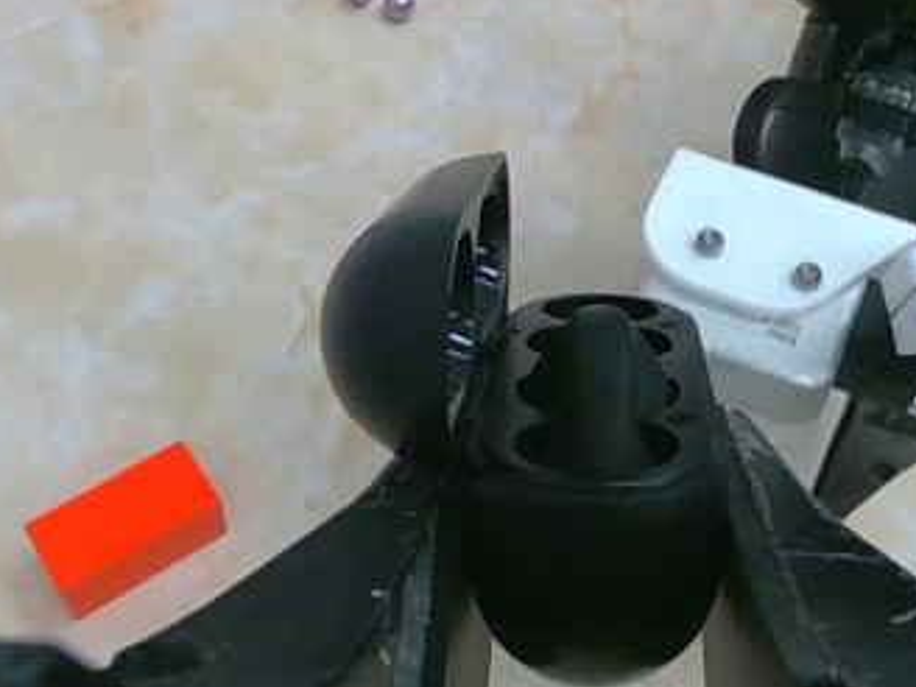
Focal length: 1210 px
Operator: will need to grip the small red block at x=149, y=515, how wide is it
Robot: 30 millimeters
